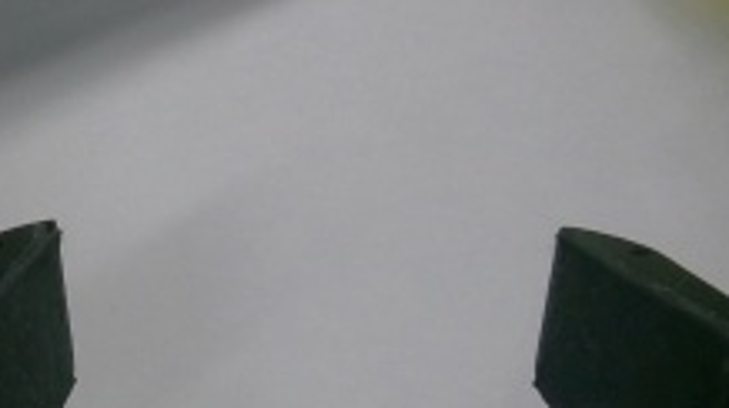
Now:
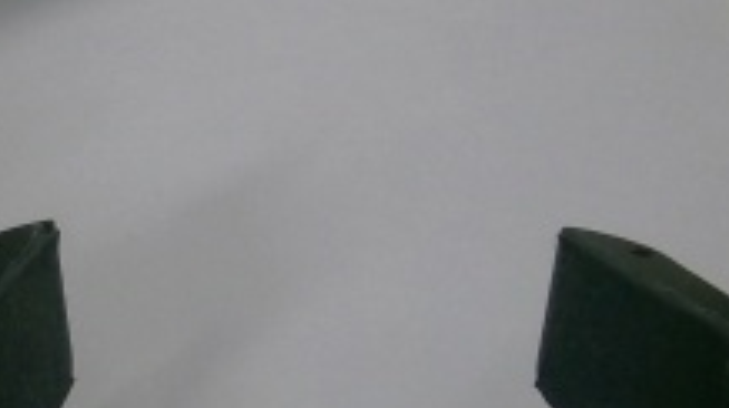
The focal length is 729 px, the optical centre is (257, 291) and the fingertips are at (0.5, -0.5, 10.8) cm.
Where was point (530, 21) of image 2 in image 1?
[478, 74]
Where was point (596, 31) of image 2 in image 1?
[540, 82]
